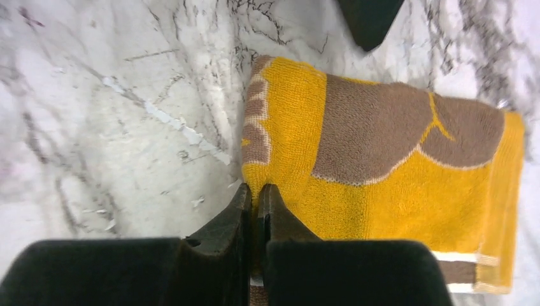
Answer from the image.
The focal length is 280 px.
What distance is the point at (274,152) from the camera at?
The point at (274,152) is at a depth of 15.6 centimeters.
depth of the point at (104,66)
The point at (104,66) has a depth from the camera of 16.4 centimeters.
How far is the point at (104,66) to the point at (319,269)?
Straight-line distance, the point at (104,66) to the point at (319,269): 18.2 centimeters.
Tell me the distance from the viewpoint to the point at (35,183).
The point at (35,183) lies at roughly 15.4 centimeters from the camera.
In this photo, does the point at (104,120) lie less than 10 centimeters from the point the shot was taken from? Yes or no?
No.
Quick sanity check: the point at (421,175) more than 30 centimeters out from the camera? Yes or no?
No.
